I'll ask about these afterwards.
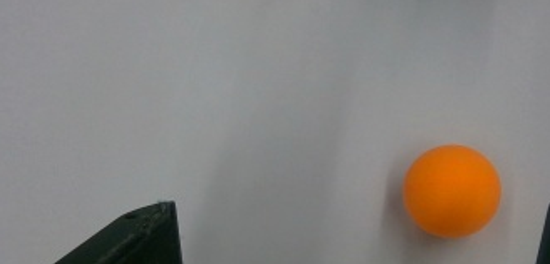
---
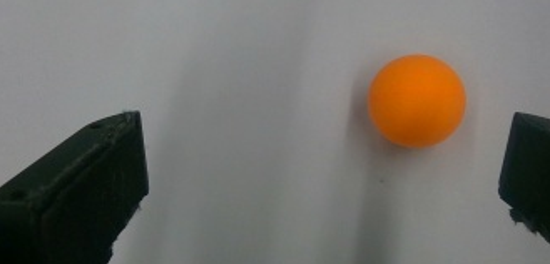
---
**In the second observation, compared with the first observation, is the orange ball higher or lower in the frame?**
Higher.

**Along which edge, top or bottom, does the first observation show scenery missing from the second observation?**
Top.

